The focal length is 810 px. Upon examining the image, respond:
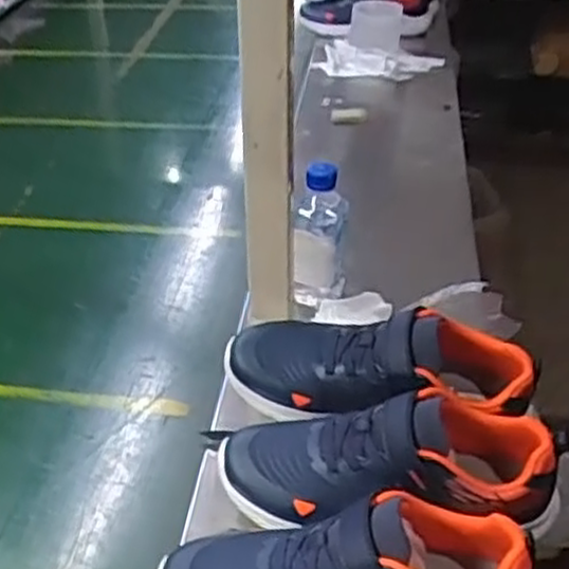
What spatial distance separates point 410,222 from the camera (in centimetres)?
147.1

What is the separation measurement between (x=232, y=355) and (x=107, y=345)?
0.223 m

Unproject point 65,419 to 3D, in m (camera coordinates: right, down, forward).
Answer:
(-0.217, 0.133, 0.789)

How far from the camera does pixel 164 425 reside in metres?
0.790

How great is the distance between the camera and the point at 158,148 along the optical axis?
4.411ft

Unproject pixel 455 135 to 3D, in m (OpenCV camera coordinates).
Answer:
(0.262, -0.228, 1.283)

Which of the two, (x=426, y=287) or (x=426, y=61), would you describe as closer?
(x=426, y=61)

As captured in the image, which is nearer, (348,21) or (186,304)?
(186,304)

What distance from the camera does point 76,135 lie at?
133.9 cm

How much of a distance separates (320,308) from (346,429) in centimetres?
27.2

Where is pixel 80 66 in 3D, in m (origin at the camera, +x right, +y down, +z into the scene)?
(-0.385, -0.412, 1.534)

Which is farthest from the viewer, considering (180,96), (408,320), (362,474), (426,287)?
(426,287)

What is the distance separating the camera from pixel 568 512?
83.4 cm

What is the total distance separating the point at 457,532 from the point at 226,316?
408 millimetres

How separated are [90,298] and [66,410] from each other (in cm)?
19.5

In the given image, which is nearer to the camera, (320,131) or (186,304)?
(186,304)

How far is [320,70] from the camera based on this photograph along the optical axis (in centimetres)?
146.5

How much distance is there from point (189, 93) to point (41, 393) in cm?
80.0

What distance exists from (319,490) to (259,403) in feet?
0.375

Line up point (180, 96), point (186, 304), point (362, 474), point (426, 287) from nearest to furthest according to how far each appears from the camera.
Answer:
point (362, 474) → point (186, 304) → point (180, 96) → point (426, 287)

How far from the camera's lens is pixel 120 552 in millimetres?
666

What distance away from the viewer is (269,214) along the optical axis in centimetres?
72.3

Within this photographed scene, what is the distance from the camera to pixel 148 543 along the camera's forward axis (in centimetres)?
67.3
